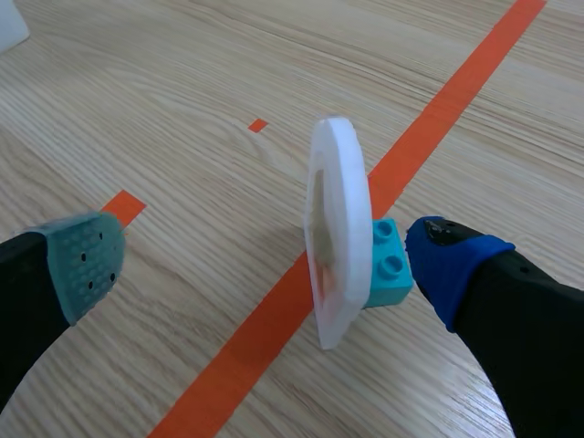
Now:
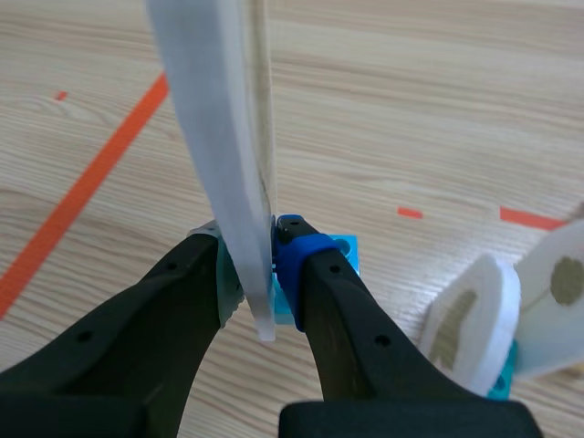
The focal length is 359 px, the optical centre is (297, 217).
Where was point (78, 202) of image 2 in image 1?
[272, 332]
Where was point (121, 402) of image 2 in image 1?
on the gripper
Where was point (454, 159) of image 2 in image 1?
out of view
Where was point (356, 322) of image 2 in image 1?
on the gripper
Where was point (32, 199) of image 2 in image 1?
[200, 298]
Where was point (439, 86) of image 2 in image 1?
out of view
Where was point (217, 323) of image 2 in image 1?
on the gripper
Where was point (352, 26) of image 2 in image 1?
out of view
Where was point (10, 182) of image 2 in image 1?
[172, 253]
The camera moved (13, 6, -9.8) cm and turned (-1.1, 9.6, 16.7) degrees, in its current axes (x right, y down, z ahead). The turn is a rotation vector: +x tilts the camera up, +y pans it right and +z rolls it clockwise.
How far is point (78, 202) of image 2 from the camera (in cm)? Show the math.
In image 1: (272, 332)
Lens distortion: small
Without the rotation = (272, 332) rotated by (1.1, -9.6, -16.7) degrees = (245, 338)
Shift in x = 245 - 78 = 167 px
Pixels from centre = 245 - 297 = -52 px
Depth = (focal length × move right - pixels from centre × move ahead) / shift = (359 × 13 - (-52) × (-9.8)) / 167 = (4667 - 509.6) / 167 = 4157.4 / 167 = 24.9 cm
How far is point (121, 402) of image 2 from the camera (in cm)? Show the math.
In image 1: it moves with the camera, so can't triangulate
Depth by eye ≈ 4.5 cm
